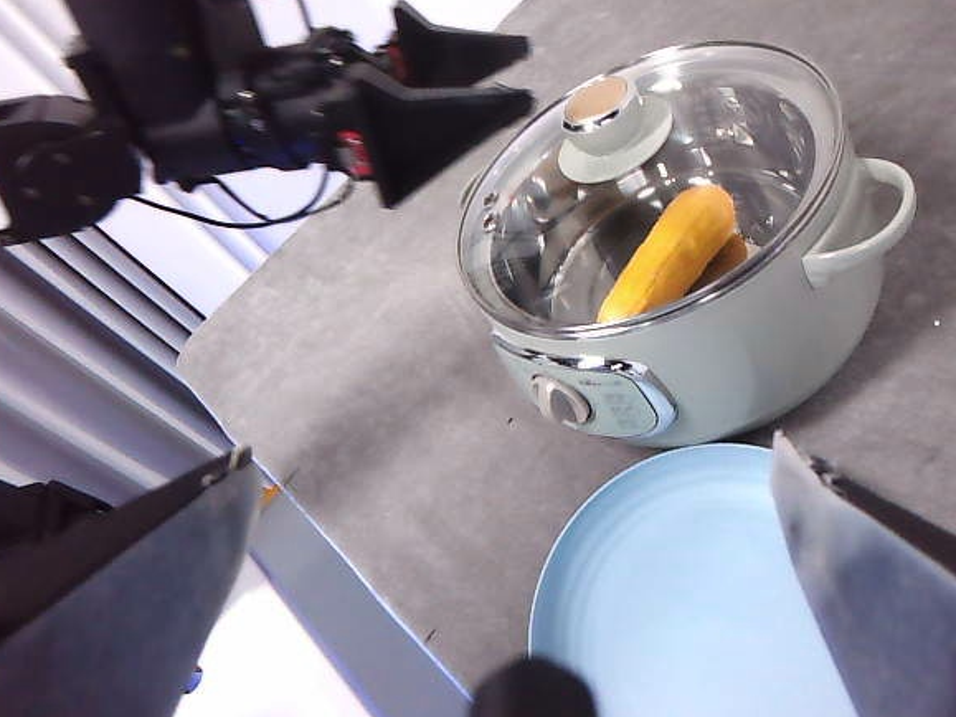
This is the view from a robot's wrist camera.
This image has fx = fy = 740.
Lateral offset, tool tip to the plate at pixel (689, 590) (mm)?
right 19 millimetres
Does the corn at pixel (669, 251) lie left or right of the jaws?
right
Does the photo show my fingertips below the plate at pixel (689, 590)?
no
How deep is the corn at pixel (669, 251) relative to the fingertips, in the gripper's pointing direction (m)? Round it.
approx. 0.34 metres
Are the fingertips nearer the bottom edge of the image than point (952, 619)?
no
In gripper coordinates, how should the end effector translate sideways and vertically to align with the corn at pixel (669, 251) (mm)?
right 95 millimetres; down 56 millimetres
